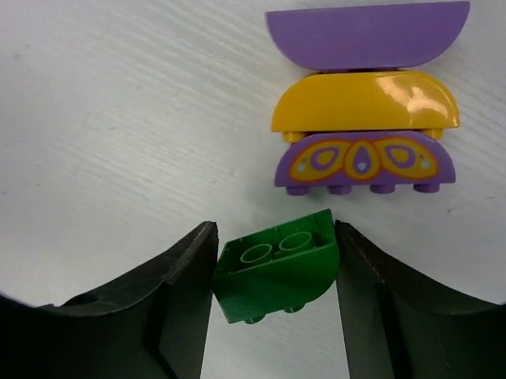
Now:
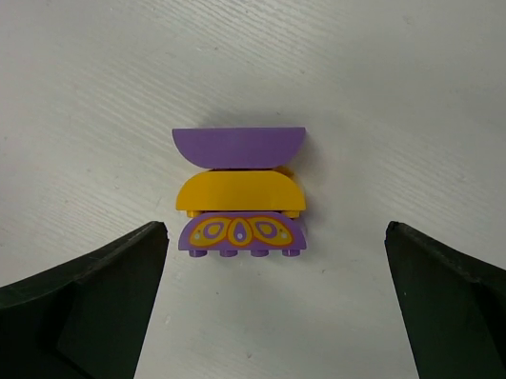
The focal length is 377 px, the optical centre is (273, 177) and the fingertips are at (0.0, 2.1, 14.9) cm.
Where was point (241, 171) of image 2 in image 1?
[367, 73]
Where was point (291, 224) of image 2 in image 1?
[435, 147]
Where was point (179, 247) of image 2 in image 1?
[276, 182]
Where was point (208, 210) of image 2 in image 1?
[316, 131]
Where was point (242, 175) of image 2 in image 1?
[368, 79]
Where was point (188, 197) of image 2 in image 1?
[288, 113]
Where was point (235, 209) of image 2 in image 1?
[356, 129]
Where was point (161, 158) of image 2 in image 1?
[235, 66]
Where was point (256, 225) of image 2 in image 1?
[386, 150]
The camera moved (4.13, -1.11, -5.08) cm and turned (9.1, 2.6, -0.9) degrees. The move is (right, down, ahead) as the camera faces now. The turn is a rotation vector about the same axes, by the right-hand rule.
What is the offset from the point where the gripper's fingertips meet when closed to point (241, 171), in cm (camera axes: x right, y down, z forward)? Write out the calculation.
Same point in image 1: (367, 73)
Lens distortion: small
Corrected for the turn = (367, 73) rotated by (-9.1, -2.6, 0.9) degrees = (348, 137)
Shift in x = 348 - 241 = 107 px
Pixels from centre = 348 - 273 = 75 px
Depth = (focal length * move right - pixels from centre * move ahead) / shift = (377 * 4.13 - 75 * (-5.08)) / 107 = (1557.01 - (-381)) / 107 = 1938.01 / 107 = 18.1 cm
Right of the camera = (x - centre x) * depth / focal length = (241 - 273) * 18.1 / 377 = -1.5 cm
Down from the camera = (y - centre y) * depth / focal length = (171 - 177) * 18.1 / 377 = -0.3 cm
From the fingertips = (right, down, depth) - fingertips = (-1.5, -0.3, 18.1) - (0.0, 2.1, 14.9) = (-1.5, -2.4, 3.2) cm
Between the fingers? no
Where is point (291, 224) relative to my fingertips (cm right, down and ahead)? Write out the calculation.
Same point in image 1: (435, 147)
Lens distortion: small
Corrected for the turn = (435, 147) rotated by (-9.1, -2.6, 0.9) degrees = (415, 209)
Shift in x = 415 - 291 = 124 px
Pixels from centre = 415 - 273 = 142 px
Depth = (focal length * move right - pixels from centre * move ahead) / shift = (377 * 4.13 - 142 * (-5.08)) / 124 = (1557.01 - (-721.36)) / 124 = 2278.37 / 124 = 18.4 cm
Right of the camera = (x - centre x) * depth / focal length = (291 - 273) * 18.4 / 377 = 0.9 cm
Down from the camera = (y - centre y) * depth / focal length = (224 - 177) * 18.4 / 377 = 2.3 cm
From the fingertips = (right, down, depth) - fingertips = (0.9, 2.3, 18.4) - (0.0, 2.1, 14.9) = (0.9, 0.2, 3.5) cm
Between the fingers? no
